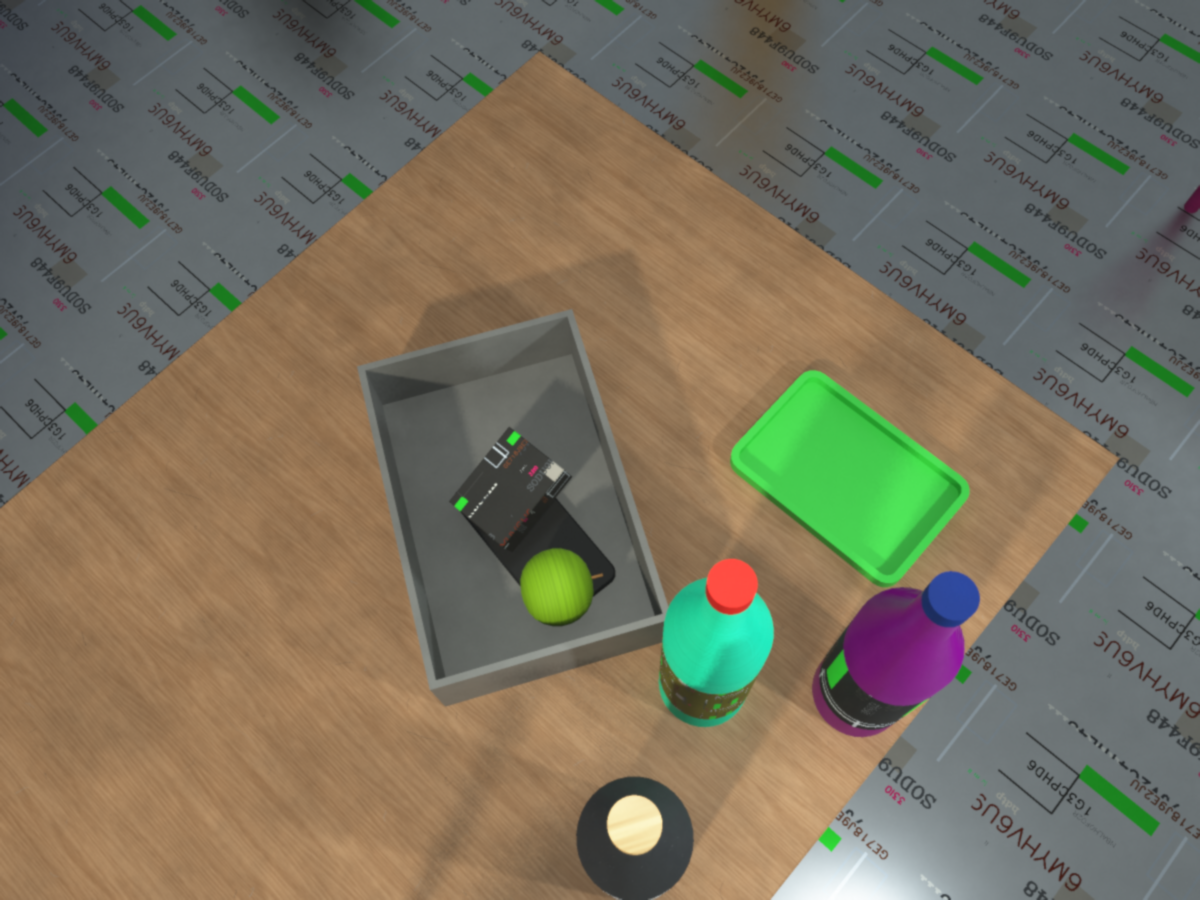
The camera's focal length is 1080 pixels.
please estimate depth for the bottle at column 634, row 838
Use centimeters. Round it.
roughly 59 centimeters
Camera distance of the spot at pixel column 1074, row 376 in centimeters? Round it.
roughly 201 centimeters
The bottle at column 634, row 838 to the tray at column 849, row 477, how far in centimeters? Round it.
roughly 49 centimeters
